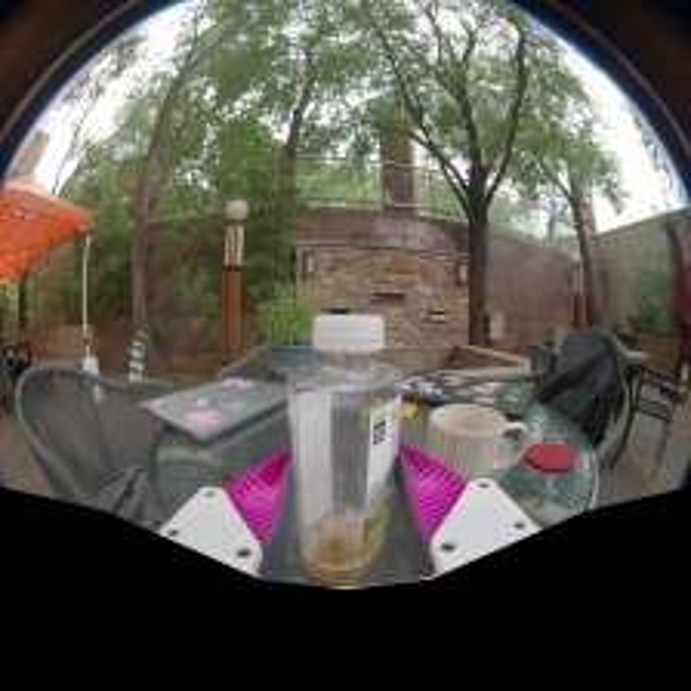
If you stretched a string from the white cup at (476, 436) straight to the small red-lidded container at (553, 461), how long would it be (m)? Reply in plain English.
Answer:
roughly 0.18 m
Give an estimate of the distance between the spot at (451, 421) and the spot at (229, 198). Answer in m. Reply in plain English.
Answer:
Just about 3.30 m.
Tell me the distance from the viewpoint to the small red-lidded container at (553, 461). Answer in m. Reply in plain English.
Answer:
It's 0.27 m away.
